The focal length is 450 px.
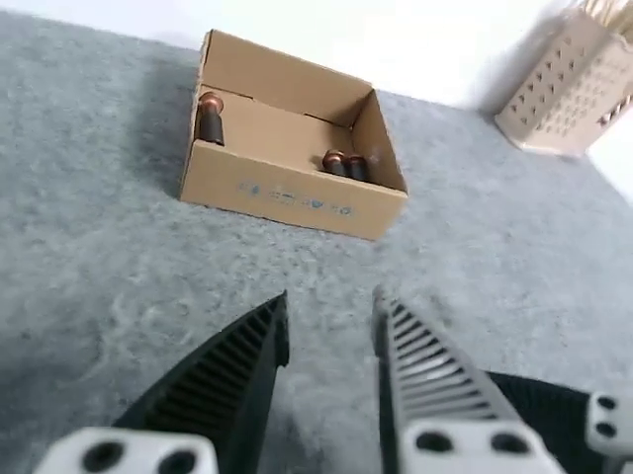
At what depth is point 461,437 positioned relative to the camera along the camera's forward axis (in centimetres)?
7.3

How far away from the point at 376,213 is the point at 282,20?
0.23 metres

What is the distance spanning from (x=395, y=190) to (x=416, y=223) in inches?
2.31

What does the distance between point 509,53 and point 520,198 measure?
19.3 cm

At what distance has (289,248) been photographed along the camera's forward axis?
0.30 meters

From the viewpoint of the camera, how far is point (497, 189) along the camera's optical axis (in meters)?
0.47

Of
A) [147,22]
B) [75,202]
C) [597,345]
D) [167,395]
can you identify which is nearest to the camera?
[167,395]

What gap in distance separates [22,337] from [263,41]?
1.131 feet

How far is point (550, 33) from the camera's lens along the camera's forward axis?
0.54m

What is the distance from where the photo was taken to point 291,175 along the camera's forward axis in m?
0.28

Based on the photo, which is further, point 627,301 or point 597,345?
point 627,301

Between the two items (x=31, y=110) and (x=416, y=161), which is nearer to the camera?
(x=31, y=110)

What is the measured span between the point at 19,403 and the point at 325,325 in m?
0.16

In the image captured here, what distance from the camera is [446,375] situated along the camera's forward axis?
0.09 meters

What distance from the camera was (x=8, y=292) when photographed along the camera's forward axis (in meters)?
0.21

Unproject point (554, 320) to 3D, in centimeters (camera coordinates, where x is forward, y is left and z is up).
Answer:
(36.3, -19.3, -6.8)

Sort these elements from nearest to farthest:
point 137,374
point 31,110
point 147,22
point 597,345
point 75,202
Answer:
point 137,374 → point 75,202 → point 31,110 → point 597,345 → point 147,22

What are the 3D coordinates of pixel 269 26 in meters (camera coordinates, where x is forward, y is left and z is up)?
(0.429, 0.045, 0.202)

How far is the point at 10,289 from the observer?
0.21 metres

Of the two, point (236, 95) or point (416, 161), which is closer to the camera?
point (236, 95)

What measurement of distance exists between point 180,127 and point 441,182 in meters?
0.25

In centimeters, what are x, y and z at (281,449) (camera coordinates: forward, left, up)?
(21.5, 1.7, -10.3)

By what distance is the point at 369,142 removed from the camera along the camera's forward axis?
39.0cm
